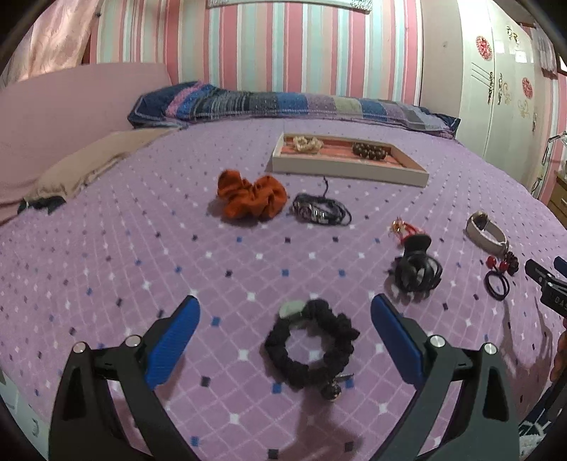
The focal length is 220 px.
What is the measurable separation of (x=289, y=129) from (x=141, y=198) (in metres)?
0.658

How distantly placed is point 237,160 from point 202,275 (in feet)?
1.151

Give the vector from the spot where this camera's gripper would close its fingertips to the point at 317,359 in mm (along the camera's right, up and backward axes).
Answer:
(25, -58, -9)

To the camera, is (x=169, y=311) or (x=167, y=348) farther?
(x=169, y=311)

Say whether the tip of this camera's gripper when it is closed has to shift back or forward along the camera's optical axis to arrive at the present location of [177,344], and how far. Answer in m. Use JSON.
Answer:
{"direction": "back", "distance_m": 0.051}

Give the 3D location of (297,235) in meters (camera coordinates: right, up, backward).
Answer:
(0.016, -0.004, -0.247)

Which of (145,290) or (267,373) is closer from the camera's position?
(267,373)

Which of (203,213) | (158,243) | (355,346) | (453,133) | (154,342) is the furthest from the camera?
(453,133)

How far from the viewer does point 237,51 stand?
1314mm

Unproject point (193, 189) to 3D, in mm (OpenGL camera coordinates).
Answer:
(-156, 74, -348)

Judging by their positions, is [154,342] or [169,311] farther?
[169,311]

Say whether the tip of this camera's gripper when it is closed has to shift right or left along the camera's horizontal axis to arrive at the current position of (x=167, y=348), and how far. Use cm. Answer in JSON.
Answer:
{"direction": "left", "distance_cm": 4.7}

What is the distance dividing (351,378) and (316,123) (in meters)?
1.036

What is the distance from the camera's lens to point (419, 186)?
1.296 feet

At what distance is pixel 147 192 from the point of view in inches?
13.72

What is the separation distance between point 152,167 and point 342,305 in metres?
0.540

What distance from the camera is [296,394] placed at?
120 mm

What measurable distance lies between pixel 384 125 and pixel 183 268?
133.6 centimetres

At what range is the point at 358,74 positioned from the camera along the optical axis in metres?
1.423

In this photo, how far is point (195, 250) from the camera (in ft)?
0.733

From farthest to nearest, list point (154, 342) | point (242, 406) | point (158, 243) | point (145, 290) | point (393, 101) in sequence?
point (393, 101) > point (158, 243) > point (145, 290) > point (242, 406) > point (154, 342)

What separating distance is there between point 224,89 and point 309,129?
1094 millimetres

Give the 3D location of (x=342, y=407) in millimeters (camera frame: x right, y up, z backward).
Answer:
(41, -121, -111)

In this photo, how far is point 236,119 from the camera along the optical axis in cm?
106.7

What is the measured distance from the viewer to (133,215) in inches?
11.02

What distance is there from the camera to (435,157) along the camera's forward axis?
0.633 metres

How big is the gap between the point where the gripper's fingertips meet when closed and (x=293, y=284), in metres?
0.061
